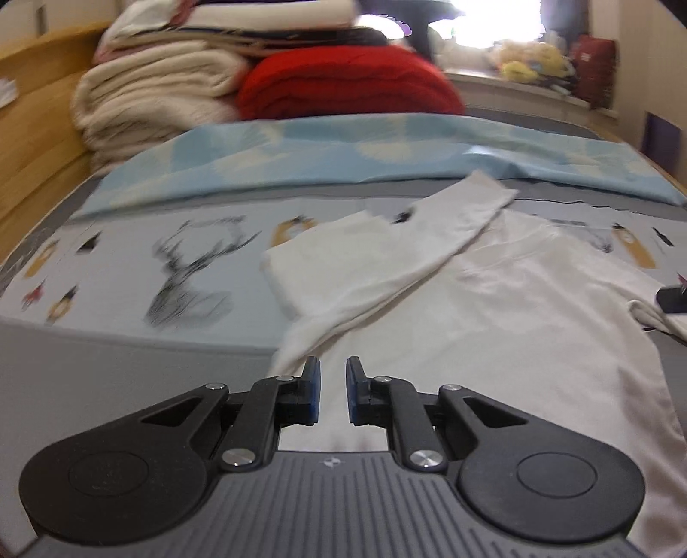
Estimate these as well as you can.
(1) Camera-to-pixel (247, 266) range? No need to be exact.
Solution: 44 centimetres from the camera.
(2) Quick one: depth of pixel (78, 204)? No need to be exact.
Solution: That's 71 centimetres.
(3) Would you say pixel (376, 36) sits under 100 centimetres away from the camera? (yes/no)
Solution: yes
(4) please estimate depth for pixel (533, 97)
No need to be exact.
Solution: Maybe 99 centimetres.
(5) By how much does the camera's distance to pixel (529, 171) exceed its distance to pixel (171, 292)? No need to be exact.
Solution: 16 centimetres more distance.
